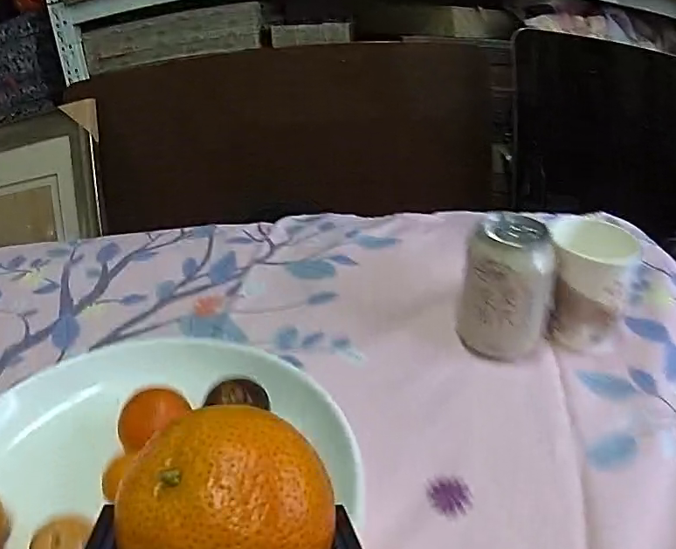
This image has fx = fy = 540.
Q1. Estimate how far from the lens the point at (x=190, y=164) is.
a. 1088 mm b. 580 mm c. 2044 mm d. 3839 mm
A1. a. 1088 mm

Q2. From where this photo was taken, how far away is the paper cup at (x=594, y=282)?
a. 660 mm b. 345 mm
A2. b. 345 mm

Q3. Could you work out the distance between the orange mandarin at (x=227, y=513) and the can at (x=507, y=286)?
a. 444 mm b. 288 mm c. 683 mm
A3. b. 288 mm

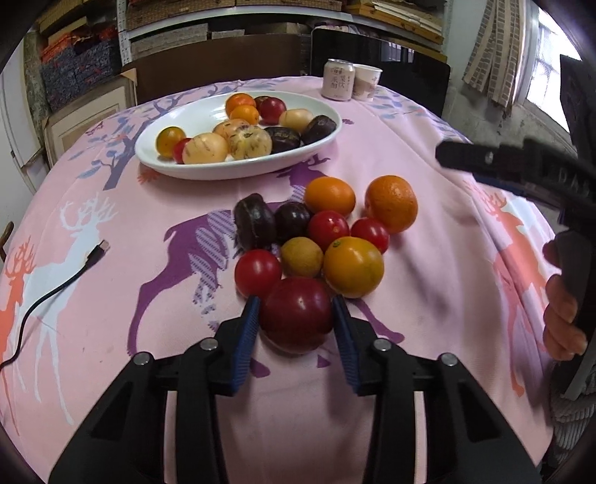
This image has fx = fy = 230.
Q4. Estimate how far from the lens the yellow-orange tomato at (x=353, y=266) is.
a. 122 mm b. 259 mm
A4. a. 122 mm

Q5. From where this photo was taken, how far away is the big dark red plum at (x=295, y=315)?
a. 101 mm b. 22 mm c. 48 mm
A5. a. 101 mm

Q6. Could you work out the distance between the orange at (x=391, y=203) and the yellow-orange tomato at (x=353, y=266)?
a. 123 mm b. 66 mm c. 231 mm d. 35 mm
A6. b. 66 mm

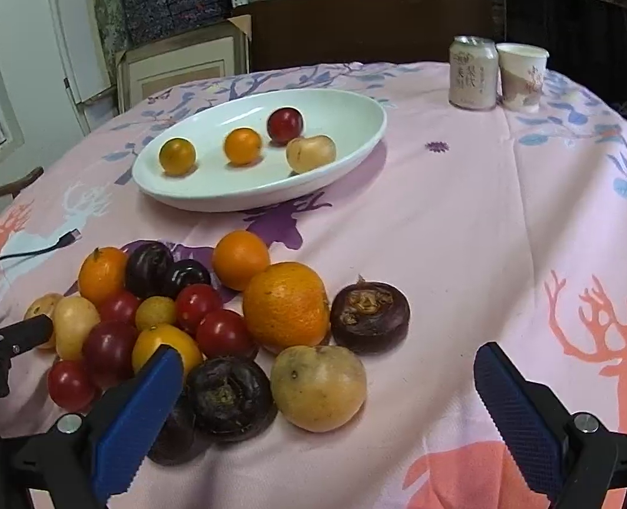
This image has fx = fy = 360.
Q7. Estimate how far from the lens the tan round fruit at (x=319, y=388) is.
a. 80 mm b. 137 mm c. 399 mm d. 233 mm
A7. b. 137 mm

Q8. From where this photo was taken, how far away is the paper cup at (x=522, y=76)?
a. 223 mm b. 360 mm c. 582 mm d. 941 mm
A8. b. 360 mm

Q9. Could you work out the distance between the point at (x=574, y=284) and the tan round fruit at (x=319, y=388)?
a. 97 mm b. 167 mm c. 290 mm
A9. b. 167 mm

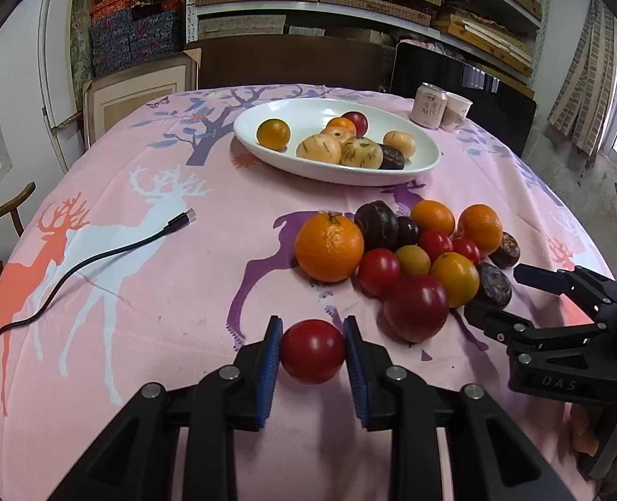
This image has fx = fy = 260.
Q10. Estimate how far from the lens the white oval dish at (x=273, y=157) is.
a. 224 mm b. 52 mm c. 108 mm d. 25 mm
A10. a. 224 mm

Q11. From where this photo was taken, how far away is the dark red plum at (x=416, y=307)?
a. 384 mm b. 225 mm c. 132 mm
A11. c. 132 mm

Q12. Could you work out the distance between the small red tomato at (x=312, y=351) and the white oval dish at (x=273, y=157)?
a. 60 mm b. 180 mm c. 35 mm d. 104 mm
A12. b. 180 mm

